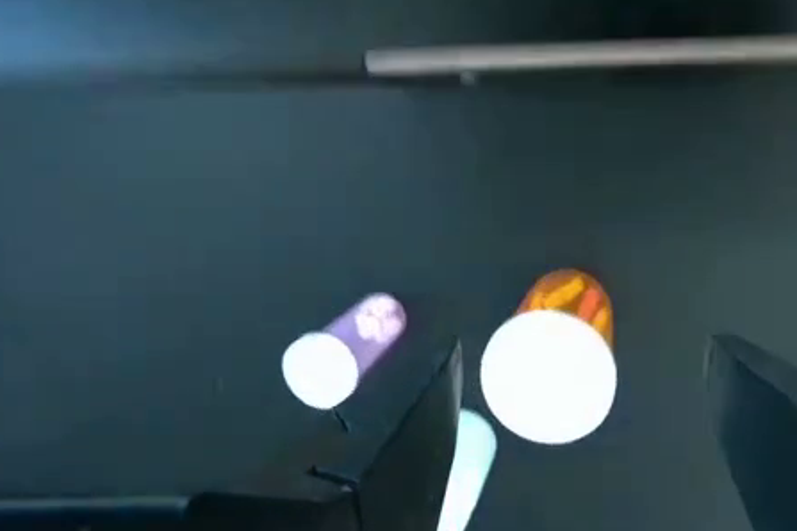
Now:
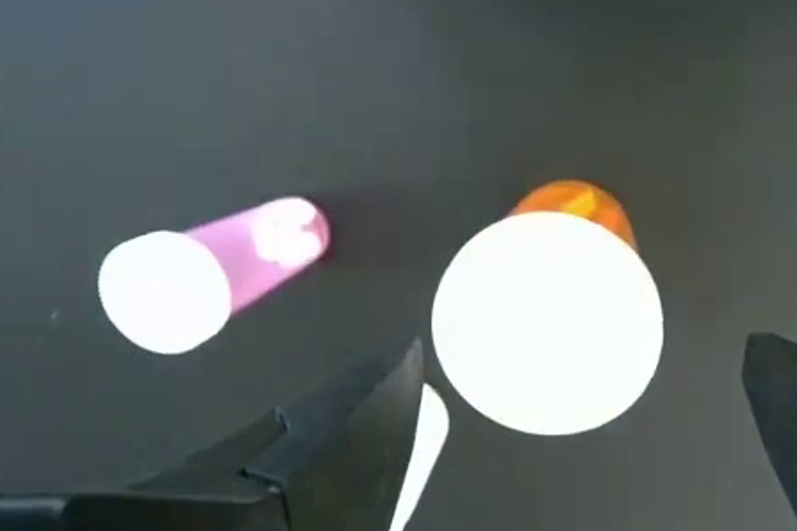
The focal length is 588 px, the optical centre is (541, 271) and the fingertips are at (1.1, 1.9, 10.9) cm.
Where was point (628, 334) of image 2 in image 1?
[592, 379]
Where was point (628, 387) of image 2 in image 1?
[594, 410]
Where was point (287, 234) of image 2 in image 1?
[378, 319]
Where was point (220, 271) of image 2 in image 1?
[353, 355]
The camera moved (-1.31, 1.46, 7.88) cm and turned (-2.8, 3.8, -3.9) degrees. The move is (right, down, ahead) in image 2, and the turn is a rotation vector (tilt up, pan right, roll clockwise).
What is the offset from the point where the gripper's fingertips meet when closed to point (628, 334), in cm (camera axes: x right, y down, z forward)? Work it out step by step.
Match in image 1: (592, 379)
Lens distortion: small
Corrected for the turn = (592, 379) rotated by (2.8, -3.8, 3.9) degrees = (546, 351)
Shift in x = 546 − 628 = -82 px
Pixels from centre = 546 − 541 = 5 px
Depth = (focal length × move right − pixels from centre × move ahead) / shift = (588 × (-1.31) − 5 × 7.88) / (-82) = (-770.28 − 39.4) / (-82) = -809.68 / (-82) = 9.9 cm
Right of the camera = (x − centre x) × depth / focal length = (628 − 541) × 9.9 / 588 = 1.5 cm
Down from the camera = (y − centre y) × depth / focal length = (334 − 271) × 9.9 / 588 = 1.1 cm
From the fingertips = (right, down, depth) − fingertips = (1.5, 1.1, 9.9) − (1.1, 1.9, 10.9) = (0.4, -0.8, -1.0) cm
Would the fingertips close on that exact spot? maybe
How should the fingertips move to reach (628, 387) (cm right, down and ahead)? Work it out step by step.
Match in image 1: (594, 410)
Lens distortion: small
Corrected for the turn = (594, 410) rotated by (2.8, -3.8, 3.9) degrees = (546, 382)
Shift in x = 546 − 628 = -82 px
Pixels from centre = 546 − 541 = 5 px
Depth = (focal length × move right − pixels from centre × move ahead) / shift = (588 × (-1.31) − 5 × 7.88) / (-82) = (-770.28 − 39.4) / (-82) = -809.68 / (-82) = 9.9 cm
Right of the camera = (x − centre x) × depth / focal length = (628 − 541) × 9.9 / 588 = 1.5 cm
Down from the camera = (y − centre y) × depth / focal length = (387 − 271) × 9.9 / 588 = 2.0 cm
From the fingertips = (right, down, depth) − fingertips = (1.5, 2.0, 9.9) − (1.1, 1.9, 10.9) = (0.4, 0.1, -1.0) cm
Would the fingertips close on that exact spot? yes
